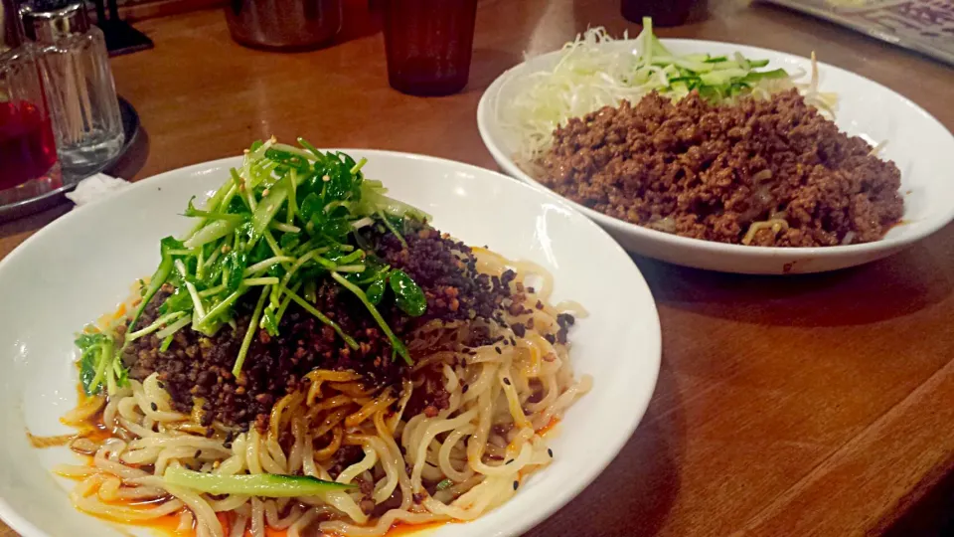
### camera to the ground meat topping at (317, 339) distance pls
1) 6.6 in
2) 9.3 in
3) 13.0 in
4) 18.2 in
3) 13.0 in

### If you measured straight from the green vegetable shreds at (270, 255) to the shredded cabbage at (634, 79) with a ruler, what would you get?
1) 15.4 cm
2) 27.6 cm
2) 27.6 cm

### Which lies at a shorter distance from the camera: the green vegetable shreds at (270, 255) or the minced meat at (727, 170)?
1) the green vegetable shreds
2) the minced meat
1) the green vegetable shreds

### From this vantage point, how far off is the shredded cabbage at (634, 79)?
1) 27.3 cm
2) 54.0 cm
2) 54.0 cm

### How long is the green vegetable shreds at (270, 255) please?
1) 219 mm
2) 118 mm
2) 118 mm

